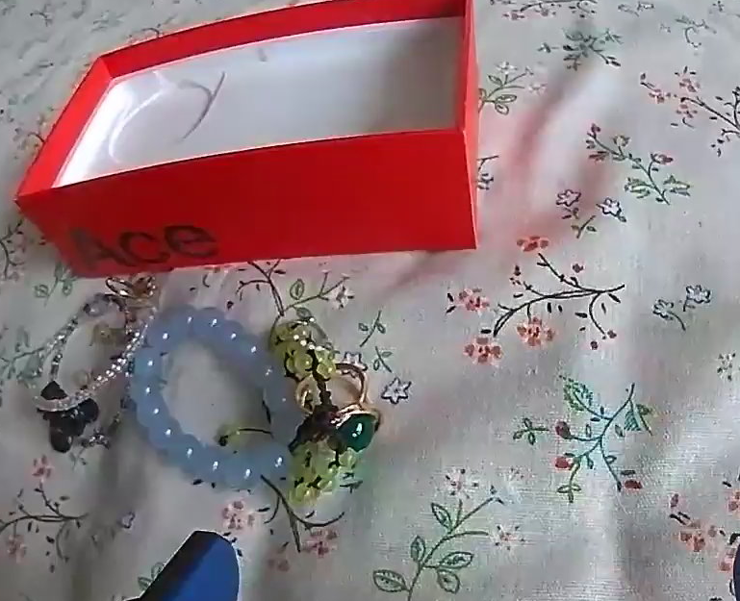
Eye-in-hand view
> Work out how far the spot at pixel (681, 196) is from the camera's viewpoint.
Approximately 209 mm.
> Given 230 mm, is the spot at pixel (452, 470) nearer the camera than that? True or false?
true
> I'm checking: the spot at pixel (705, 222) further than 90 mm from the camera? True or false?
true
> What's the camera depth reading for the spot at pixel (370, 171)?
183 mm.
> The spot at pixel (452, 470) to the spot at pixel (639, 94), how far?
approx 194 mm
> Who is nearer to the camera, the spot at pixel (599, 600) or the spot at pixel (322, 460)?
the spot at pixel (599, 600)
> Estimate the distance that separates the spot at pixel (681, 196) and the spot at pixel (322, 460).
~168 mm
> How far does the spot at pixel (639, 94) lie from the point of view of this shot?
I'd estimate 245 mm.
